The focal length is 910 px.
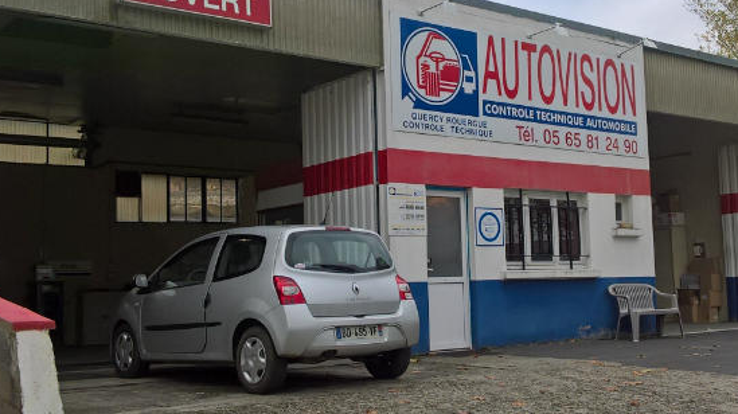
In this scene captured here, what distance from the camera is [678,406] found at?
293 inches

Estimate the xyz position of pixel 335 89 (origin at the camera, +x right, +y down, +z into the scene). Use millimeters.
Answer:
(-459, -1624, 12666)

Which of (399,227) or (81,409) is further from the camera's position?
(399,227)

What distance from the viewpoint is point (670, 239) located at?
20.6 metres

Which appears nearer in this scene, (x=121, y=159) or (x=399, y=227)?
(x=399, y=227)

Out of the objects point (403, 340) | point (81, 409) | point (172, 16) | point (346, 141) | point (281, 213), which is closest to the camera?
point (81, 409)

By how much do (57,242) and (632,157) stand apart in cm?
1040

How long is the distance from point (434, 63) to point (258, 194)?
4782 mm

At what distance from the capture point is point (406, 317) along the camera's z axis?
871 centimetres

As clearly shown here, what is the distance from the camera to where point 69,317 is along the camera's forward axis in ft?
56.1

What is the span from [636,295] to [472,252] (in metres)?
3.37

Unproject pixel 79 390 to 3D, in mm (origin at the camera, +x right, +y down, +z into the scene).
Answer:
(-2641, 1682, 8598)

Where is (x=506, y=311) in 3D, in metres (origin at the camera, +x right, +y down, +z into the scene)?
(1.94, 1.48, 12.86)

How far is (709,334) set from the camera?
14.8 meters

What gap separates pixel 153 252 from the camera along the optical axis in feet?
59.3

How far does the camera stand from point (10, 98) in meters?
15.6

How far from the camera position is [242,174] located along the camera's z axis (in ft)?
62.5

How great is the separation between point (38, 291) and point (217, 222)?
3739mm

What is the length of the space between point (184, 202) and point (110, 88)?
440 cm

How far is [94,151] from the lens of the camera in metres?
17.7

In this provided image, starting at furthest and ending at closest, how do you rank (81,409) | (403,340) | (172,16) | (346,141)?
(346,141)
(172,16)
(403,340)
(81,409)

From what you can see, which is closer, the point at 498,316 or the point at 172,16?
the point at 172,16

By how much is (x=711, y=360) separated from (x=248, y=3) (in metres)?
6.83
